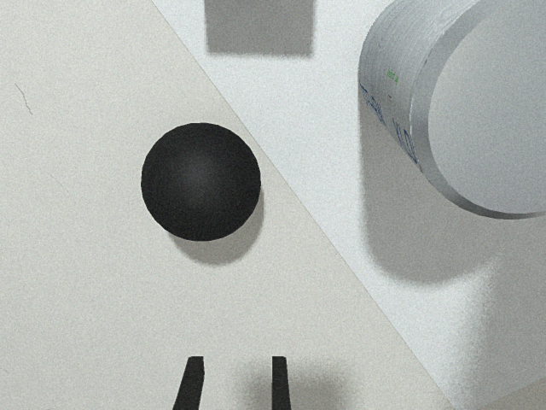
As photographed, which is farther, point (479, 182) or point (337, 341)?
point (337, 341)

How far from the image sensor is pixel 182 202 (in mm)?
211

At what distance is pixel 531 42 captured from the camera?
0.442 ft

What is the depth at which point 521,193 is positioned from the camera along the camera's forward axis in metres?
0.153

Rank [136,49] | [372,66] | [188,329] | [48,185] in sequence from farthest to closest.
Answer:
[188,329] > [48,185] > [136,49] > [372,66]

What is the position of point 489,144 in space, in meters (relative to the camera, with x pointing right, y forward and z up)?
(0.066, 0.146, 0.018)

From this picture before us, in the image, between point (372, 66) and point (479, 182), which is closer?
point (479, 182)

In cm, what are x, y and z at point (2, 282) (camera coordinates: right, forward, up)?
(-16.6, 29.7, -4.7)

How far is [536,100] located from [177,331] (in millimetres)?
246

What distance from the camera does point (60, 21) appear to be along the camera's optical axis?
0.237 metres

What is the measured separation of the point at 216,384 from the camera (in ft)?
1.076

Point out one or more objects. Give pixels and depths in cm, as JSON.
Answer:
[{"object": "ball", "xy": [200, 182], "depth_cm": 20.9}, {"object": "can", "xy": [465, 97], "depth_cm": 14.1}]

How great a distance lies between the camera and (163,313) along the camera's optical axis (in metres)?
0.305

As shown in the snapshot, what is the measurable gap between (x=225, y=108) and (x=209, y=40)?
34mm

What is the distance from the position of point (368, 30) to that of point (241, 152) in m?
0.088

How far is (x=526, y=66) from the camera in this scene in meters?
0.137

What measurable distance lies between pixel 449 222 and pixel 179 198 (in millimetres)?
158

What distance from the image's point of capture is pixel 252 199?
227mm
